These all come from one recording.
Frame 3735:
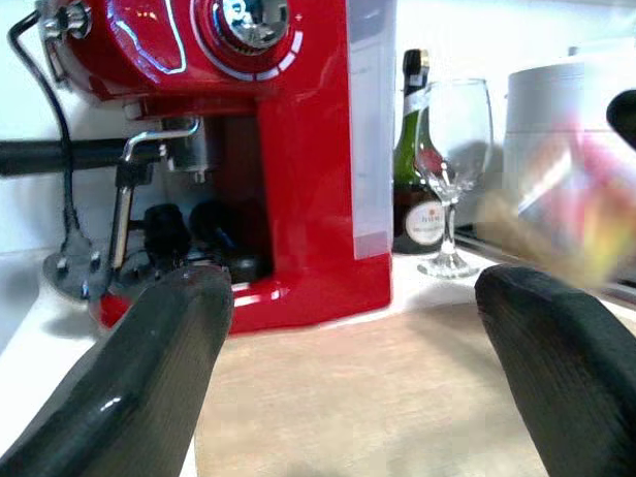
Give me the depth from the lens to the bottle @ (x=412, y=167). 47.4 cm
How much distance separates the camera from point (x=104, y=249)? 29.7 cm
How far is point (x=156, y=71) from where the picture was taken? 25.0 cm
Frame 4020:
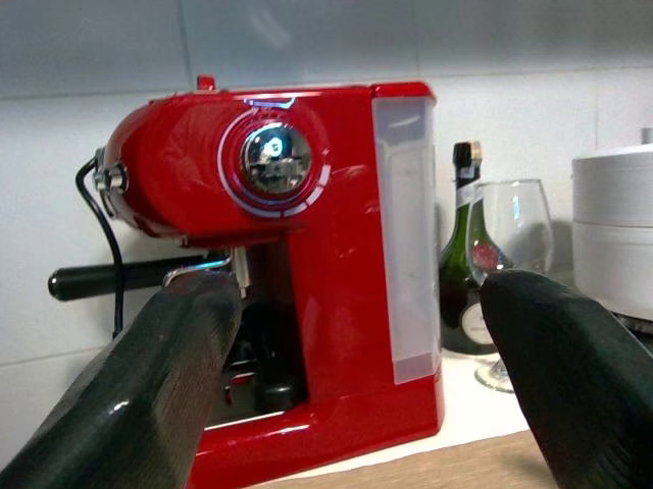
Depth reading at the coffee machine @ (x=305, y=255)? 28.3 cm
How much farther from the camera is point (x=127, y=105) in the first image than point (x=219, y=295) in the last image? 22.1 cm
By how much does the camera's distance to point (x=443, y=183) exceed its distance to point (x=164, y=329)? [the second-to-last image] 36.3 cm
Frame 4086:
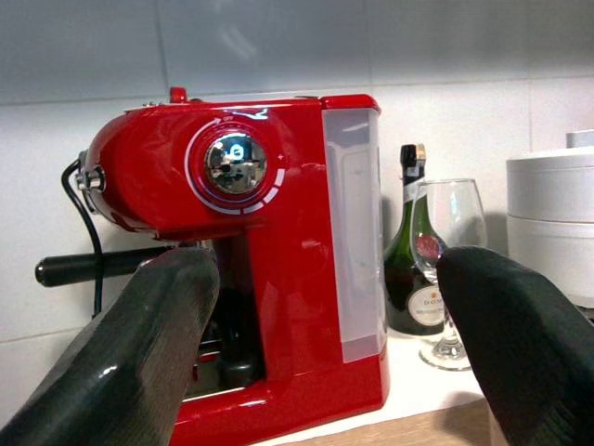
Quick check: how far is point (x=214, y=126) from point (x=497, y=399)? 23.6 cm
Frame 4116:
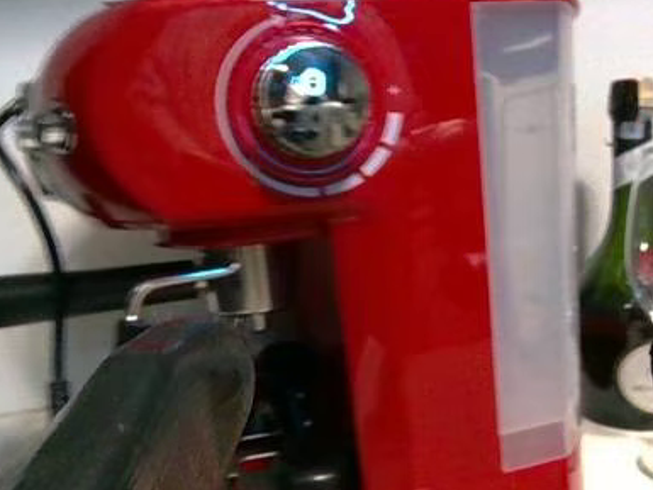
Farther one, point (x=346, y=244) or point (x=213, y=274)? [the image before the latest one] Point (x=346, y=244)
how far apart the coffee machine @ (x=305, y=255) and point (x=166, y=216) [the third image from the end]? 9.2 cm
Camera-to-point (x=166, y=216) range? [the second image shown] 25.6 cm
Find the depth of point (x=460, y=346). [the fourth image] 29.6 cm
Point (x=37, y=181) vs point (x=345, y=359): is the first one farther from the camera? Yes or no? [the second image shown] Yes
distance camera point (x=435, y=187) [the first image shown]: 42.4 cm
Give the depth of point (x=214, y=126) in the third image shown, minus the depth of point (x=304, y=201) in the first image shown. -4.4 cm
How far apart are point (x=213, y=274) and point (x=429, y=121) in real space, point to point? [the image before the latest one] 54.0 cm
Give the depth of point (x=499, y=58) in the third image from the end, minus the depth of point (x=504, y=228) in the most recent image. 24.9 cm
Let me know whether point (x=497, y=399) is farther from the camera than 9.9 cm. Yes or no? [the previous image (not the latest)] No
